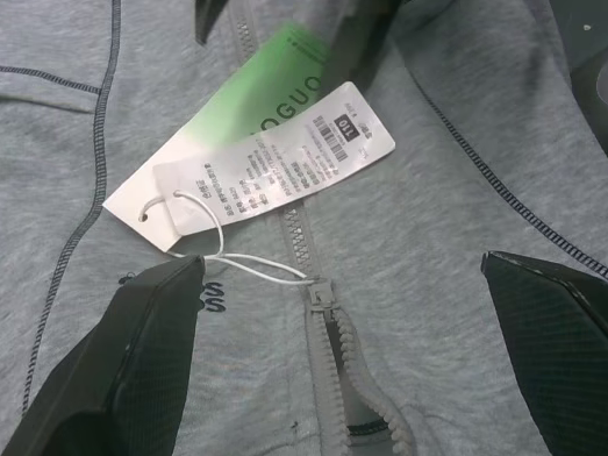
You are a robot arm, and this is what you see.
Input: please estimate depth for the spot at pixel x=61, y=159
I need it in m. Reply in plain English.
Output: Around 0.206 metres.
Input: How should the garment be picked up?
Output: Grip a fold of the fabric gently, keeping clear of the zipper and the tag string.
Input: How far off is the point seen at x=331, y=340 from whoever took this picture (m)? Reply in plain English.
Output: Maybe 0.157 metres.
Input: Please tell me the depth of the spot at pixel x=357, y=264 as seen from the camera. I need it in m. Reply in plain English.
Output: 0.173 metres from the camera.
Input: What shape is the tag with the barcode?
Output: It is a long rectangle with rounded corners, slightly curved.
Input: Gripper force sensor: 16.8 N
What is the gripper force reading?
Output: 16.8 N
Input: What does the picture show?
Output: A grey zip-up garment with dark stitching and paper tags tied to its zipper, seen between two dark gripper fingers.
